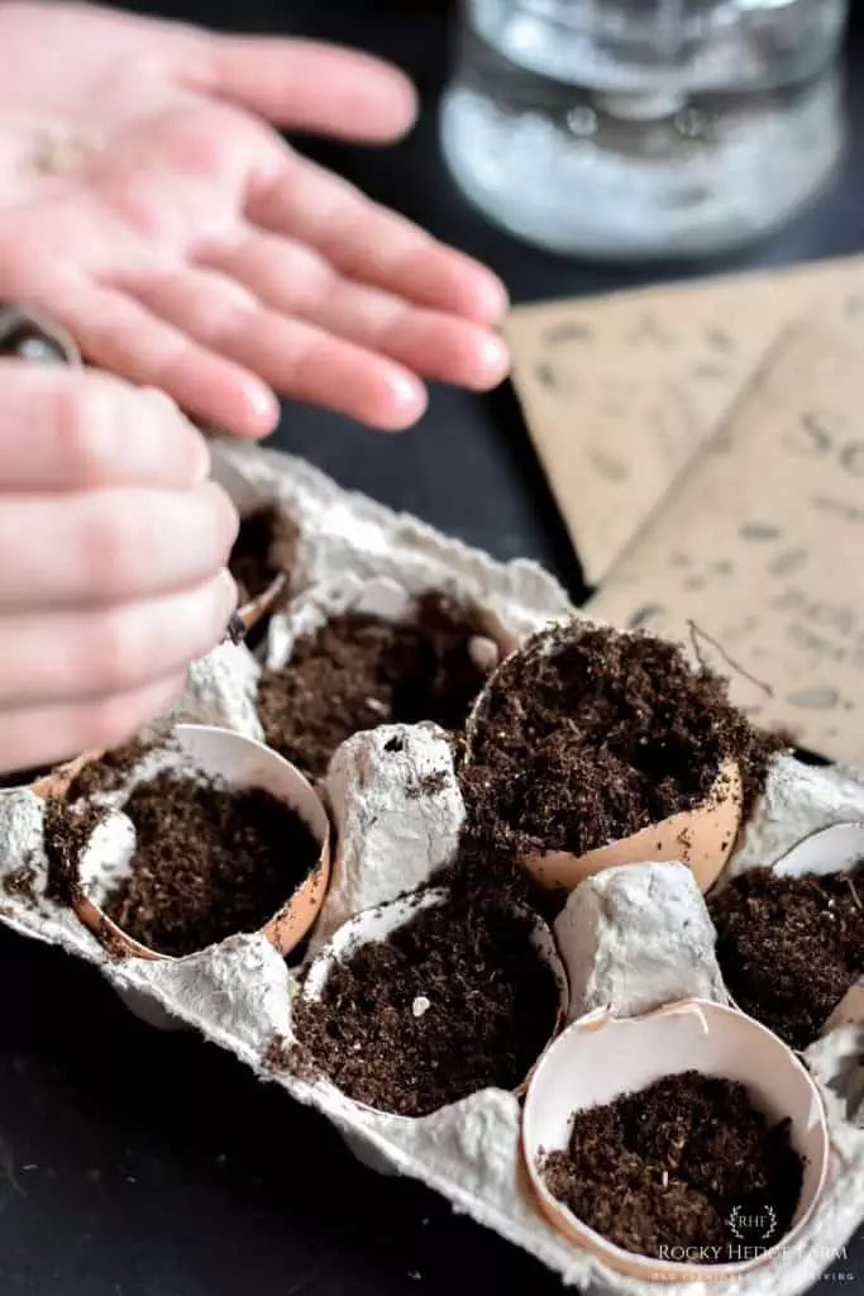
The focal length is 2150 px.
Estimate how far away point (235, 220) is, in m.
0.427
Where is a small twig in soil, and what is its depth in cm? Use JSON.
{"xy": [724, 656], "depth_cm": 36.9}
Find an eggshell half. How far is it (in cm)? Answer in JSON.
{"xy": [644, 1062], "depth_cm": 29.8}
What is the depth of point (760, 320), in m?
0.441
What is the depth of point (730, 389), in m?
0.427
